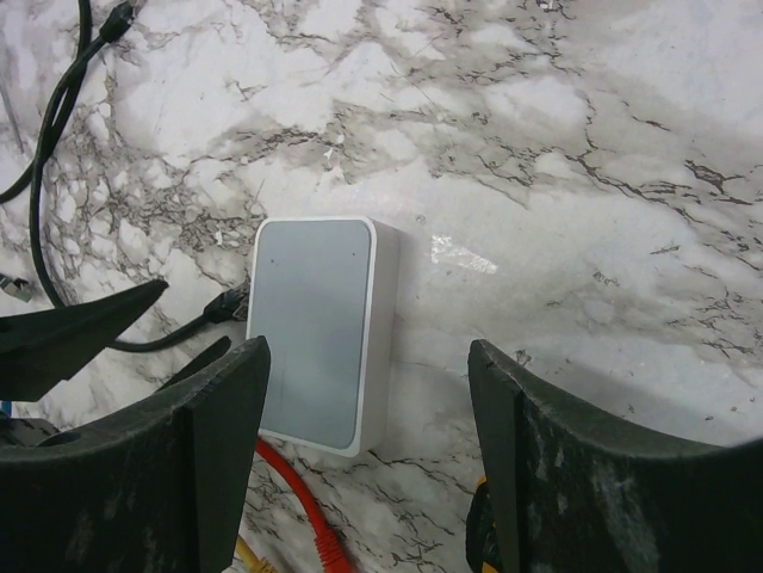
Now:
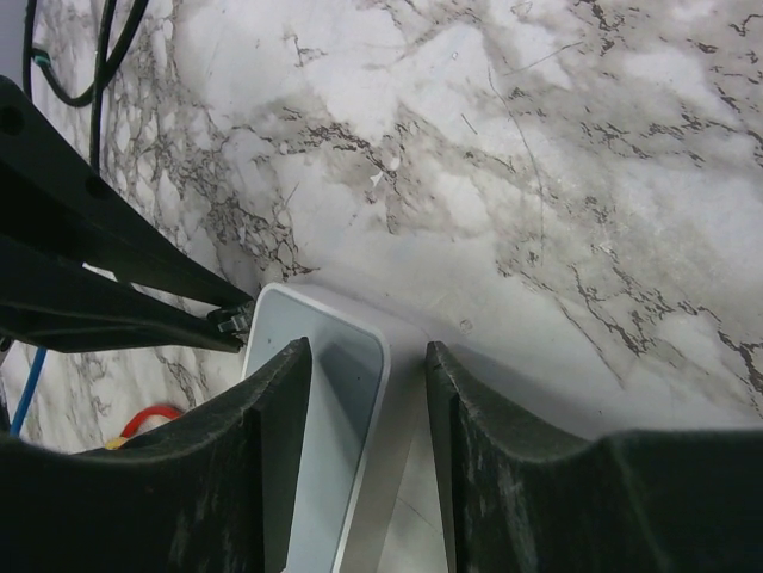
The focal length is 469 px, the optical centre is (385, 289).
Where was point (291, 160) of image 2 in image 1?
[253, 166]
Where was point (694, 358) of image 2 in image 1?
[558, 175]
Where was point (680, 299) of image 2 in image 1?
[540, 147]
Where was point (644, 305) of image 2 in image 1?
[523, 158]
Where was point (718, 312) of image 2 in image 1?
[561, 145]
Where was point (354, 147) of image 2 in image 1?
[305, 139]
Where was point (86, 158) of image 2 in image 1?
[20, 243]
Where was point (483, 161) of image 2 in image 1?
[403, 116]
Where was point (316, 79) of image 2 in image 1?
[262, 105]
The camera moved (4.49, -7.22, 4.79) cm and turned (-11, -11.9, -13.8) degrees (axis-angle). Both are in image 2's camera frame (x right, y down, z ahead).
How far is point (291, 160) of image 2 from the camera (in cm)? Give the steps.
Same point in image 1: (253, 166)
Lens distortion: small
With the camera's turn undone = (253, 166) rotated by (11, 11.9, 13.8) degrees = (392, 51)
Parallax in y = 51 - 160 = -109 px
Pixels from centre = 51 - 289 = -238 px
Depth = (focal length * move down - pixels from centre * move ahead) / parallax = (469 * (-7.22) - (-238) * 4.79) / (-109) = (-3386.18 - (-1140.02)) / (-109) = -2246.16 / (-109) = 20.6 cm
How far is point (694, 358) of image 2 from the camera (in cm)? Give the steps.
Same point in image 1: (558, 175)
Lens distortion: small
With the camera's turn undone = (558, 175) rotated by (11, 11.9, 13.8) degrees = (735, 122)
Parallax in y = 122 - 358 = -236 px
Pixels from centre = 122 - 289 = -167 px
Depth = (focal length * move down - pixels from centre * move ahead) / parallax = (469 * (-7.22) - (-167) * 4.79) / (-236) = (-3386.18 - (-799.93)) / (-236) = -2586.25 / (-236) = 11.0 cm
